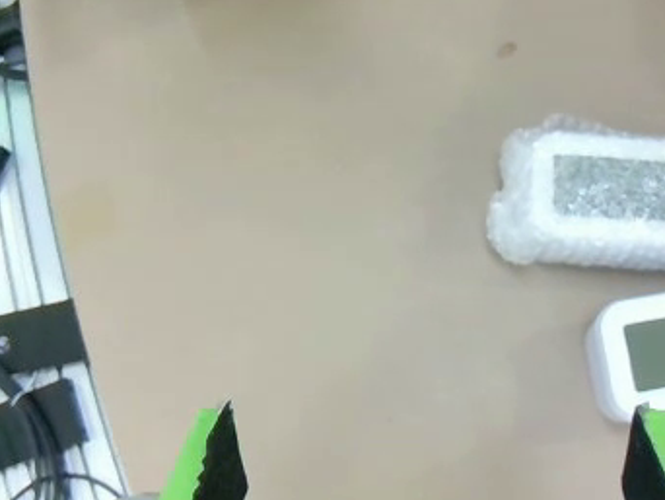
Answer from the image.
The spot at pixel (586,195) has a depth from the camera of 15.7in.
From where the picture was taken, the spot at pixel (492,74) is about 19.3in away.
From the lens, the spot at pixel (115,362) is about 18.2in away.
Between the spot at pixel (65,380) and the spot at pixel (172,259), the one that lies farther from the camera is the spot at pixel (65,380).
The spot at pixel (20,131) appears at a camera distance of 27.9in.
